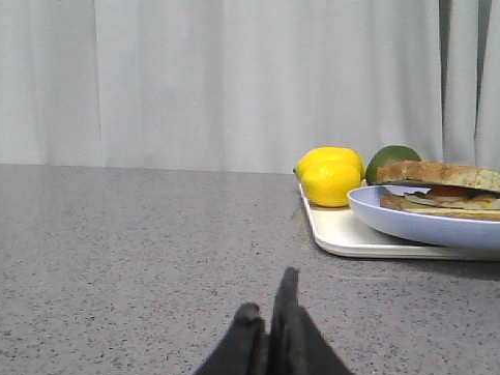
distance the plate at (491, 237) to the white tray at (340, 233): 15.3 centimeters
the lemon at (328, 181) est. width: 7.0 centimeters
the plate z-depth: 40.8 centimeters
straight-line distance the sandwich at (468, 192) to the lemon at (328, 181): 15.2 centimeters
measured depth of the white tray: 51.8 centimeters
